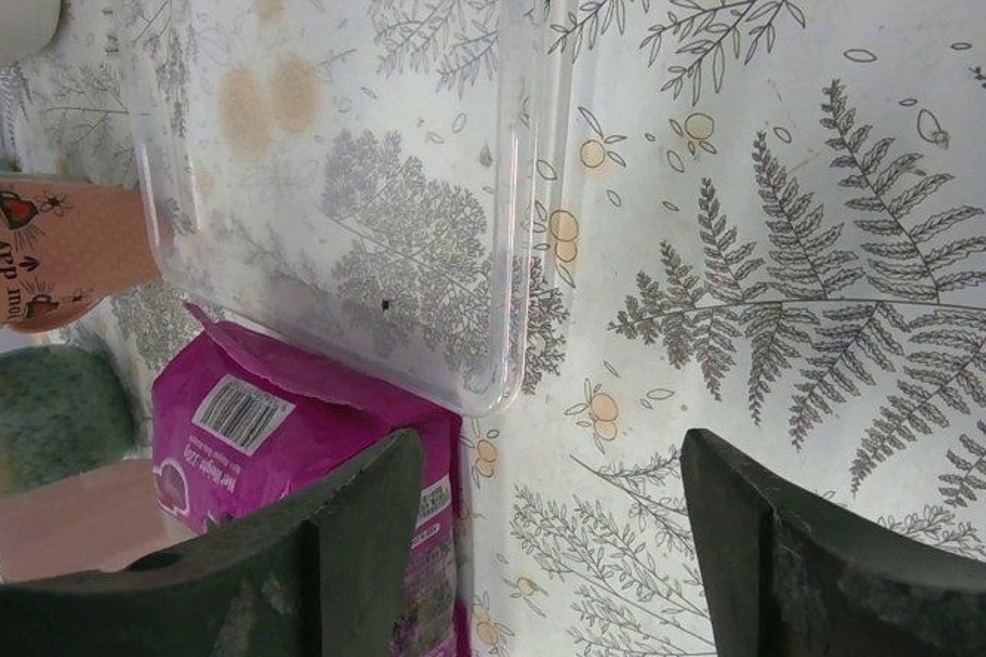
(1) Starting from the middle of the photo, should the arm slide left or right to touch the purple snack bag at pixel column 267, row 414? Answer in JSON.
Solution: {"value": "left"}
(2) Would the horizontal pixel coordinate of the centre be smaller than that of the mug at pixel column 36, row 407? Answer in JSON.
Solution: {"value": "no"}
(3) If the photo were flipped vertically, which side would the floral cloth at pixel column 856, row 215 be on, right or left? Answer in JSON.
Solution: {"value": "right"}
